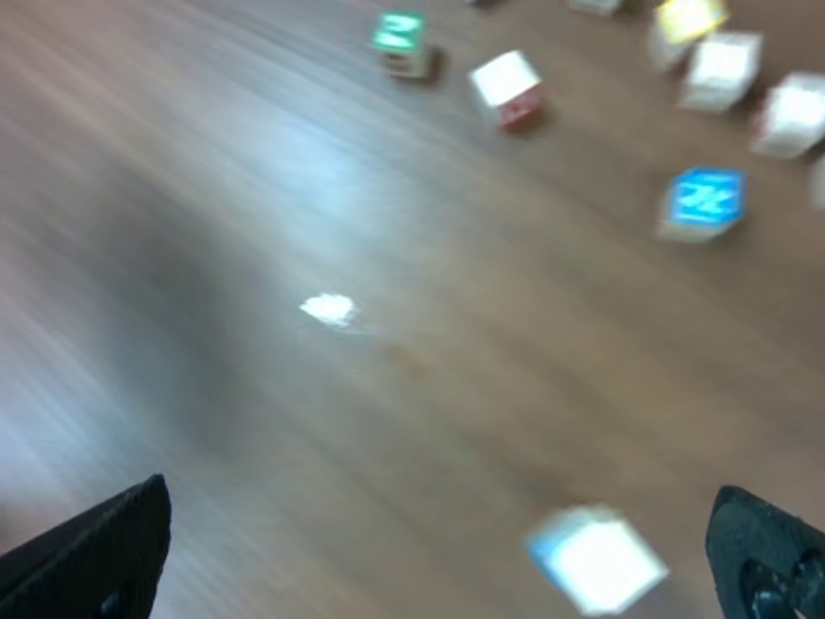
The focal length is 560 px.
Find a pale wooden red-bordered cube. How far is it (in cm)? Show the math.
Pixel: (504, 79)
Edge pixels: (489, 62), (527, 118)
Size in pixels = sqrt((527 - 489)**2 + (118 - 62)**2) = 68 px
Physical size ~ 4.4 cm
Distance from the camera = focal length * physical size / size in pixels = 560 * 4.4 / 68 = 36.2 cm
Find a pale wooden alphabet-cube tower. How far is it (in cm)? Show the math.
Pixel: (798, 117)
Edge pixels: (793, 157), (803, 73)
Size in pixels = sqrt((803 - 793)**2 + (157 - 73)**2) = 85 px
Physical size ~ 4.9 cm
Distance from the camera = focal length * physical size / size in pixels = 560 * 4.9 / 85 = 32.3 cm
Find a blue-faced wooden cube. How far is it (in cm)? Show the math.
Pixel: (703, 203)
Edge pixels: (701, 169), (701, 241)
Size in pixels = 241 - 169 = 72 px
Physical size ~ 4.5 cm
Distance from the camera = focal length * physical size / size in pixels = 560 * 4.5 / 72 = 35.0 cm
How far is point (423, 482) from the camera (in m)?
0.350
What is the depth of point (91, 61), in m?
0.463
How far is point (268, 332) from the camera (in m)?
0.388
